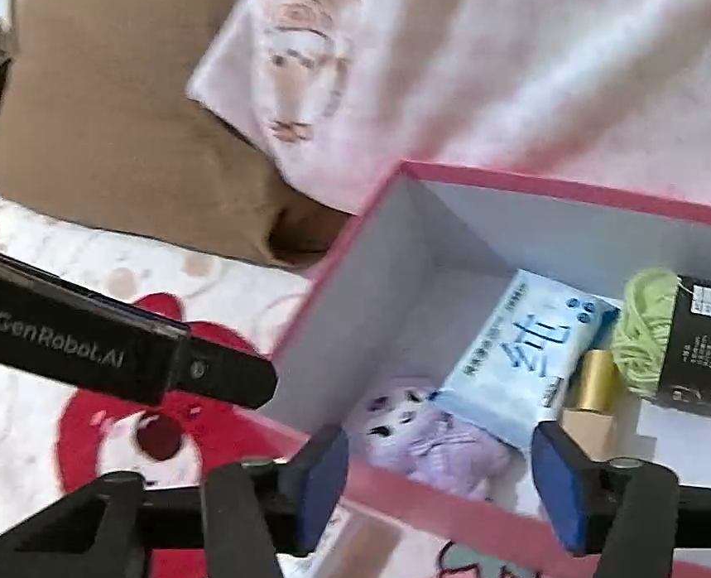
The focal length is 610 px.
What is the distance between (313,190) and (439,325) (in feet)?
0.488

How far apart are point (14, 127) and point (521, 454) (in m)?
0.752

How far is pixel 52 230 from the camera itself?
69.7cm

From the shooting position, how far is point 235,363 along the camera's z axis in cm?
19.6

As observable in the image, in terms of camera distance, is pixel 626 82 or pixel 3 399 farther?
pixel 3 399

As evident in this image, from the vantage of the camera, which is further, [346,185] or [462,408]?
[346,185]

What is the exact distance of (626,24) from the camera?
30.4 centimetres

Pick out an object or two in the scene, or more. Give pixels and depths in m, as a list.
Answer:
- plush toy (429, 430): 0.358 m
- box (609, 200): 0.341 m

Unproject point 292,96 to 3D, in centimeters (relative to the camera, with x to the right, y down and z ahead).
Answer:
(-4.9, -14.3, 44.6)

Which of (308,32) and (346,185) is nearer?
(308,32)

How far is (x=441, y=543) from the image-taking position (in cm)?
34.4

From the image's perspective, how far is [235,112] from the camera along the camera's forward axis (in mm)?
492

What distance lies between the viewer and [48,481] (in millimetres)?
451

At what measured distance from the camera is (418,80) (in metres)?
0.394

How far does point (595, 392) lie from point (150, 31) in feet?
1.654

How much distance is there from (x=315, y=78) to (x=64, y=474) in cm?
36.7

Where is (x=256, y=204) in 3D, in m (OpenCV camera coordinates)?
(-0.082, -0.069, 0.498)

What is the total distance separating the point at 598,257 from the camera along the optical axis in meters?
0.383
